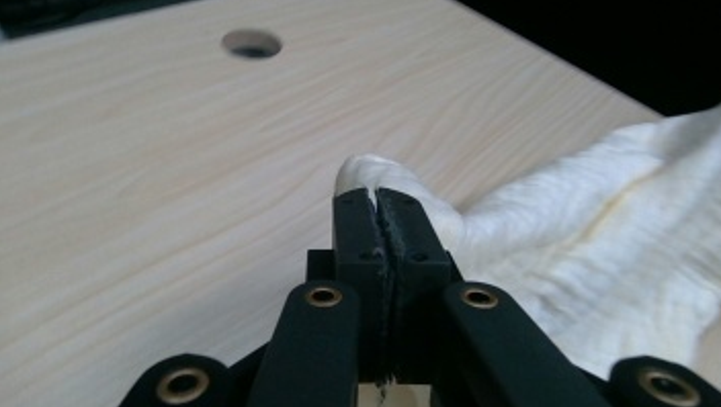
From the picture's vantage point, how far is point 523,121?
36.2 cm

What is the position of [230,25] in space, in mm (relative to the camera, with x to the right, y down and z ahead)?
(-112, -154, 373)

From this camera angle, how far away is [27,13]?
55.15 inches

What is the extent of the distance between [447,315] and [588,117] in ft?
1.225

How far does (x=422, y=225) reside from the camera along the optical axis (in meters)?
0.093

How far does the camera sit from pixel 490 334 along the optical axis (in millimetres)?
65

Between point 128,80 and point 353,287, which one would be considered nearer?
point 353,287

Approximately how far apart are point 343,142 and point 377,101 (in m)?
0.059

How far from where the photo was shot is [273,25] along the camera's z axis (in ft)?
1.268

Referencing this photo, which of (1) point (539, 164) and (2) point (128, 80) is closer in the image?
(2) point (128, 80)

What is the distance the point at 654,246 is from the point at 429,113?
0.581 ft

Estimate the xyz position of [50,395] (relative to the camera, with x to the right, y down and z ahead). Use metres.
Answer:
(-0.123, 0.076, 0.167)

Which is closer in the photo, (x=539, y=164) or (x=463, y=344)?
(x=463, y=344)

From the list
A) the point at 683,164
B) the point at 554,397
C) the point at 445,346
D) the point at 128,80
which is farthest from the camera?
the point at 128,80

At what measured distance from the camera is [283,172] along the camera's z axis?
0.891ft

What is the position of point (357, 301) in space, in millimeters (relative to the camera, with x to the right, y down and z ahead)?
(-1, 16, 71)

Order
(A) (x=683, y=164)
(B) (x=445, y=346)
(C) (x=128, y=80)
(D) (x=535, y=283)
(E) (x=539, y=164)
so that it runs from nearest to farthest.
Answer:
(B) (x=445, y=346), (D) (x=535, y=283), (A) (x=683, y=164), (C) (x=128, y=80), (E) (x=539, y=164)

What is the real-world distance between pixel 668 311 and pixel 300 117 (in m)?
0.237

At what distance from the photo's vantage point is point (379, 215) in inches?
4.25

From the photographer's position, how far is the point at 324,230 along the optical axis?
0.250 m

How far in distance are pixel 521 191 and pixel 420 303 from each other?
0.128 metres

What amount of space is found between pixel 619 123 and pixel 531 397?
40.2 cm

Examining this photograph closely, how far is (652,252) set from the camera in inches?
8.57
